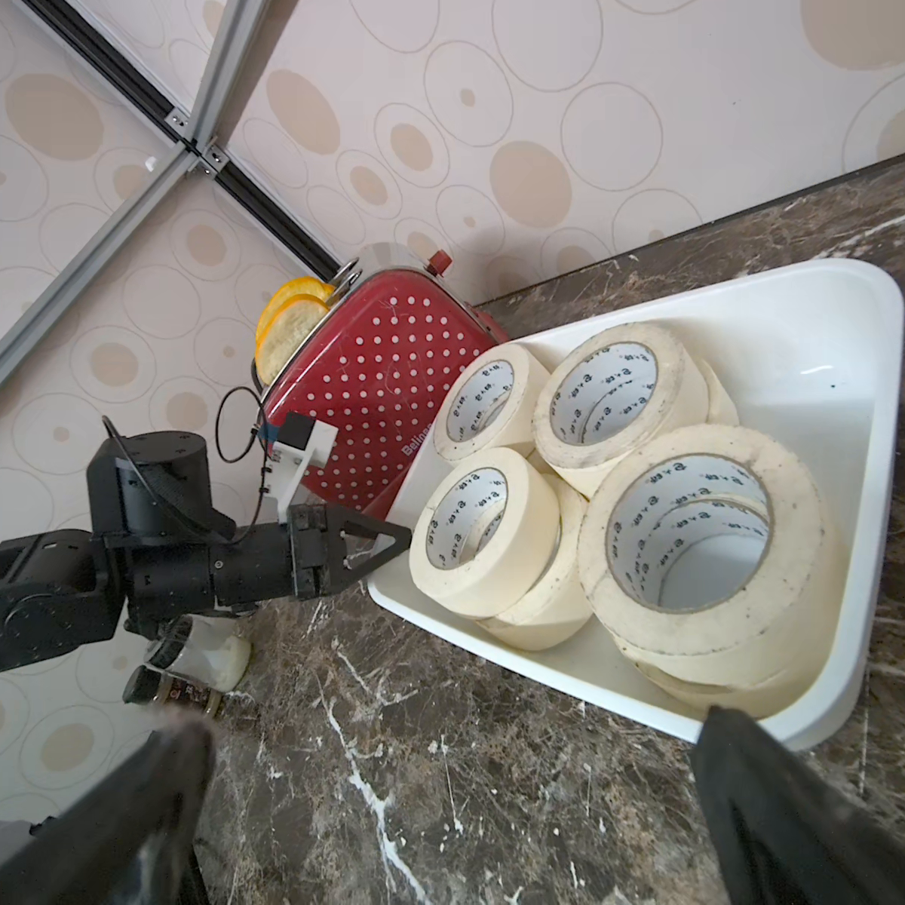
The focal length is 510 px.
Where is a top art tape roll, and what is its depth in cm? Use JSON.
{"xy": [629, 388], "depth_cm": 38.3}
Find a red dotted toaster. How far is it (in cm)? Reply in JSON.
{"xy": [372, 372], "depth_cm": 50.0}
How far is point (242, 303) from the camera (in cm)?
83.4
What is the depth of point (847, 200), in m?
0.38
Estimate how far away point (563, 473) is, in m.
0.33
